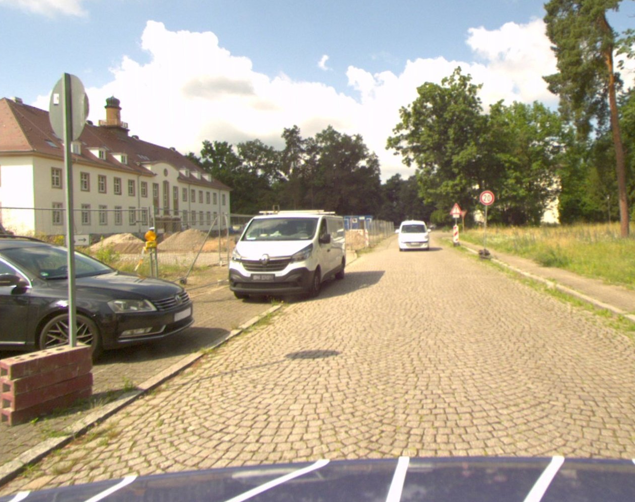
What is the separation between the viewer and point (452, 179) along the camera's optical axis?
46392 mm

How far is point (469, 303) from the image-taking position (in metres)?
8.81

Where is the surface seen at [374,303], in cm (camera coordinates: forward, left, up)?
(981, -135, -112)

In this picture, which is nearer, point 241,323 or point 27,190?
point 241,323

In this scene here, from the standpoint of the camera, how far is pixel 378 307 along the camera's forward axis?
9.18 m

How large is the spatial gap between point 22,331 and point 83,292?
2.57ft

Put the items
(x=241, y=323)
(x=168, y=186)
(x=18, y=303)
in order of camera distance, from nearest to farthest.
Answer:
(x=18, y=303)
(x=241, y=323)
(x=168, y=186)

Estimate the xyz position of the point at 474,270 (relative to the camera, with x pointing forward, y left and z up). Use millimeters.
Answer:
(14853, -5490, -650)

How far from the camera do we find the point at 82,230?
58828 mm

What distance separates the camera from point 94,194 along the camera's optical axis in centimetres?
6059

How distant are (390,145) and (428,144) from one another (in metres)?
4.23

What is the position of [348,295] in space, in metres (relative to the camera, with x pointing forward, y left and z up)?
(11.11, -0.89, -1.06)

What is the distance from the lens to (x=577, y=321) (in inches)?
272

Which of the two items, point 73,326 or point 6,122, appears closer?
point 73,326

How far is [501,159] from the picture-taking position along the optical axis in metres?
50.7

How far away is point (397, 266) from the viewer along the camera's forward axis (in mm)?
17815

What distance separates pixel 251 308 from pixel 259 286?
2.39 ft

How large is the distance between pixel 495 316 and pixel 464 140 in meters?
40.8

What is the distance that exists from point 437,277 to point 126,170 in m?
60.9

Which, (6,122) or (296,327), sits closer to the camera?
(296,327)

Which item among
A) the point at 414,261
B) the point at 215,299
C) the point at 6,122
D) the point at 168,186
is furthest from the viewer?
the point at 168,186

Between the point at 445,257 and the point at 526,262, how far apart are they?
4720 millimetres

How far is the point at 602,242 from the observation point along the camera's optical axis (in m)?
18.0
